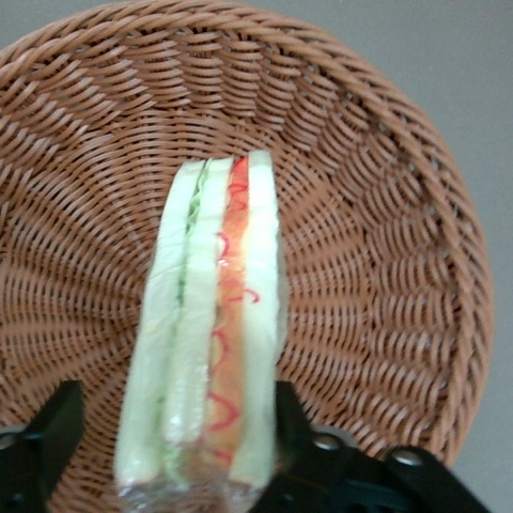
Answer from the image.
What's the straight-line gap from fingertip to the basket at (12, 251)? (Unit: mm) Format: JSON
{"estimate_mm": 139}

